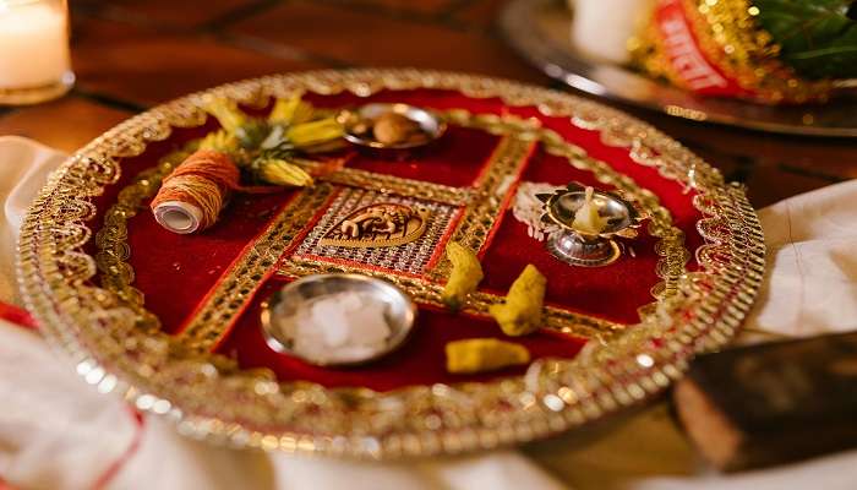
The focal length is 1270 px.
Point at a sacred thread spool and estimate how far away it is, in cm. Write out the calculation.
Position in the image: (195, 191)
Edge pixels: (162, 226), (230, 158)
Size in pixels = sqrt((230 - 162)^2 + (226 - 158)^2) = 96 px
Actual size: about 4.1 cm
Depth = focal length * actual size / size in pixels = 1270 * 4.1 / 96 = 54.2 cm
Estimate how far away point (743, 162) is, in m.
0.639
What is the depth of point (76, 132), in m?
0.640
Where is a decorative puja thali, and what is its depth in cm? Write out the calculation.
Position in the image: (392, 235)
Edge pixels: (25, 278), (759, 254)
Size in pixels = sqrt((759 - 25)^2 + (278 - 254)^2) = 734 px
Actual size: about 30.1 cm
Depth = focal length * actual size / size in pixels = 1270 * 30.1 / 734 = 52.1 cm
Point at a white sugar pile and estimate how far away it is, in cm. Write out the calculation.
Position in the image: (339, 328)
Edge pixels: (289, 333), (386, 322)
Size in pixels = sqrt((386 - 289)^2 + (333 - 322)^2) = 98 px
Actual size: about 3.6 cm
Depth = focal length * actual size / size in pixels = 1270 * 3.6 / 98 = 46.7 cm
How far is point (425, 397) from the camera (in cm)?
44.4
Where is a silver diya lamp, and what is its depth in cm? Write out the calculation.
Position in the image: (587, 240)
Edge pixels: (541, 219), (638, 233)
Size in pixels = sqrt((638 - 541)^2 + (233 - 219)^2) = 98 px
Actual size: about 4.1 cm
Depth = focal length * actual size / size in pixels = 1270 * 4.1 / 98 = 53.1 cm
